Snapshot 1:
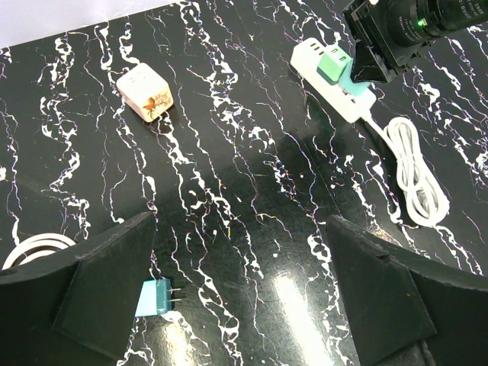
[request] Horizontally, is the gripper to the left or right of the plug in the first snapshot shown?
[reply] right
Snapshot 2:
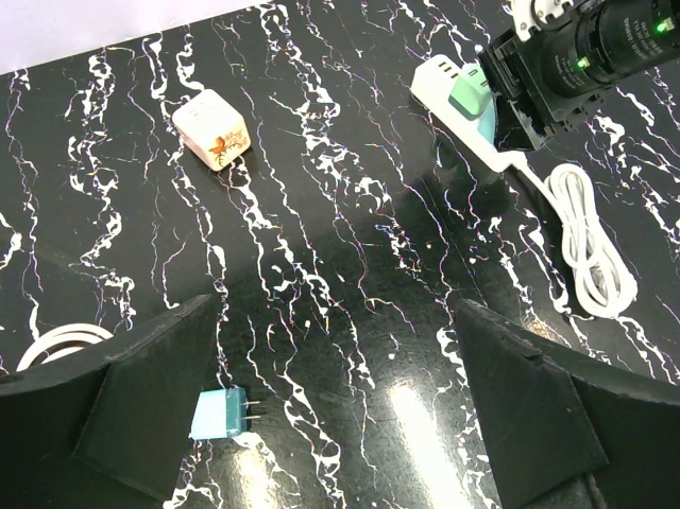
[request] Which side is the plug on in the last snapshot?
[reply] left
